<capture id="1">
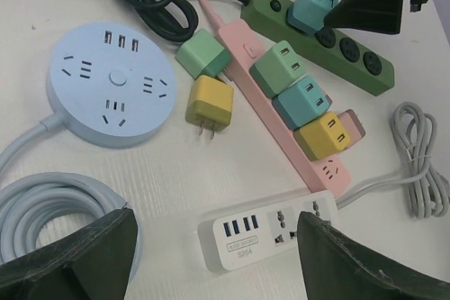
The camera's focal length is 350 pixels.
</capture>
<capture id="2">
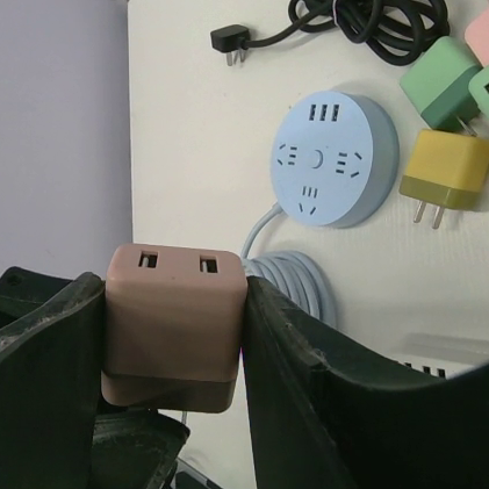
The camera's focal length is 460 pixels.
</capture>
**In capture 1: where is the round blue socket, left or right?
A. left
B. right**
A

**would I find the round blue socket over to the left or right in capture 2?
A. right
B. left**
A

